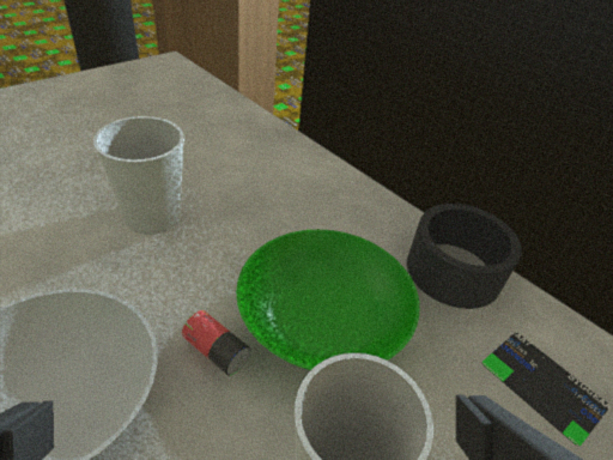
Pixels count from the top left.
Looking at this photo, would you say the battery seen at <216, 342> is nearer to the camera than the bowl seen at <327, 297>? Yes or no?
Yes.
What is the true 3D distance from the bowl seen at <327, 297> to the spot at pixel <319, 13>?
Approx. 729 millimetres.
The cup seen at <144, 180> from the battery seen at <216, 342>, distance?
Approx. 158 millimetres.
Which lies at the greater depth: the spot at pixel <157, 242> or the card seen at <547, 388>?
The spot at pixel <157, 242>.
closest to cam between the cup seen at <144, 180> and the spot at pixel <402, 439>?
The spot at pixel <402, 439>.
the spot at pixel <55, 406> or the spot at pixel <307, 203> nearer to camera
The spot at pixel <55, 406>.
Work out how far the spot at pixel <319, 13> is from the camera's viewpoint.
Approx. 945 millimetres.
